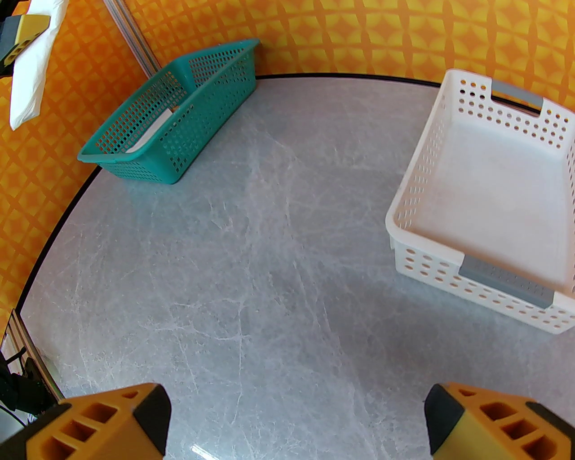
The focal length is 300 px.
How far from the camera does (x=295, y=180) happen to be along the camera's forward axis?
0.38 m

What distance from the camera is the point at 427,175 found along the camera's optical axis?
0.952ft

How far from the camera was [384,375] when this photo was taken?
23.2 centimetres

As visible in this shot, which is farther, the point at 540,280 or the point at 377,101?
the point at 377,101

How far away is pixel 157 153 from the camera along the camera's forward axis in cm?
37.4

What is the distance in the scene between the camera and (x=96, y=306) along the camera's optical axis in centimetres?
36.7

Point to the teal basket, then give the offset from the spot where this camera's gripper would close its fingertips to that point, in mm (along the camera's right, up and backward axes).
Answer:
(179, 121), offset (-166, 234, -299)

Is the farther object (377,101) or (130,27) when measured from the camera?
(130,27)

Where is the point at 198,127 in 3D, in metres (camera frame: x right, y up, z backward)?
(-0.148, 0.192, -0.434)

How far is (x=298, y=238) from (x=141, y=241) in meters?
0.24

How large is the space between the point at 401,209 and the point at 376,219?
0.08 meters

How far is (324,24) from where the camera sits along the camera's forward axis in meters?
0.43

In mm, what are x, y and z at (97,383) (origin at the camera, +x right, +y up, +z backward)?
(-256, -177, -299)

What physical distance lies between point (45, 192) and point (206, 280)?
21.58 inches

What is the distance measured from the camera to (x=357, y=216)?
0.32 m

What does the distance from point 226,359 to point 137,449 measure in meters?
0.22

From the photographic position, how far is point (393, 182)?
33.3cm
